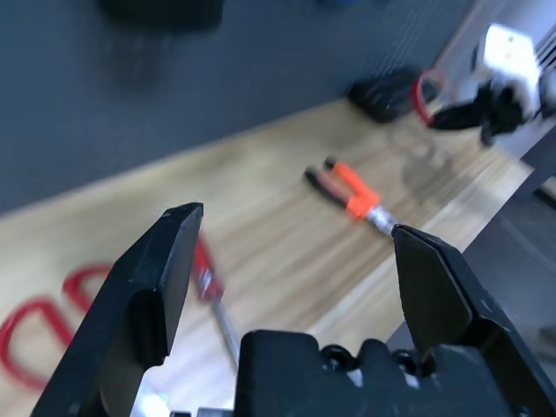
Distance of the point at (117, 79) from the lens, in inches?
Approximately 11.1in.
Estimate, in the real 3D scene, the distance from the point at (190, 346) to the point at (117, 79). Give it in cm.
Somewhere around 22.2cm.
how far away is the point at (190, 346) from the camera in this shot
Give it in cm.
It's 27.2cm away.
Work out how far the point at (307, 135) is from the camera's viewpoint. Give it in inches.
It's 18.9in away.
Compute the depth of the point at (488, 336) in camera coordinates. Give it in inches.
Estimated at 3.1in.
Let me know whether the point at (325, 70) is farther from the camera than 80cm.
no
